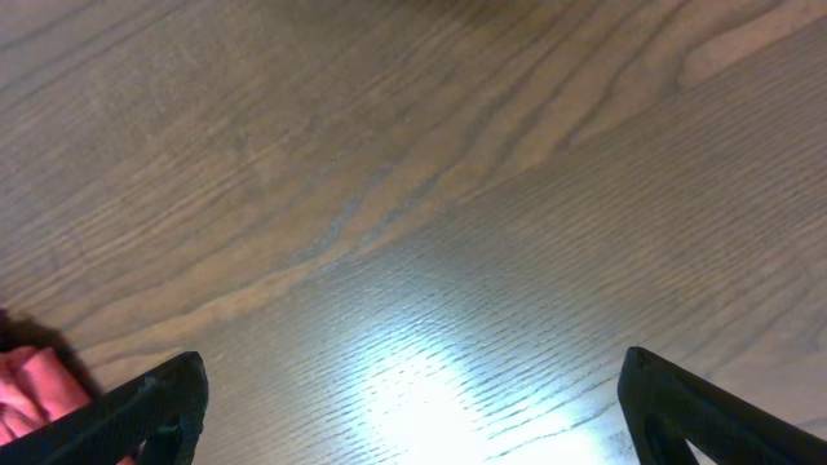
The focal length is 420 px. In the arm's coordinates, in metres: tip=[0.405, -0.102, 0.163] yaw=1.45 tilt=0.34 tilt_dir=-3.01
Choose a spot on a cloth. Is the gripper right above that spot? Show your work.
Cloth: at (41, 393)
Where the gripper would land: (434, 258)
Error right in the picture: about -0.272 m
Error up in the picture: about -0.101 m
Picture right, in the arm's axes = (cos(yaw), sin(yaw)) = (cos(1.45), sin(1.45)) = (0.121, 0.993)
Picture up, in the arm's axes = (-sin(yaw), cos(yaw)) = (-0.993, 0.121)
Move = error right * picture right + error up * picture up = -0.272 * (0.121, 0.993) + (-0.101) * (-0.993, 0.121) = (0.067, -0.282) m
Target = tip + move = (0.405, -0.102) + (0.067, -0.282) = (0.472, -0.384) m
Length of the move = sqrt(0.067^2 + (-0.282)^2) = 0.290 m
Lined up (within 0.02 m)? 0.290 >= 0.02, so no
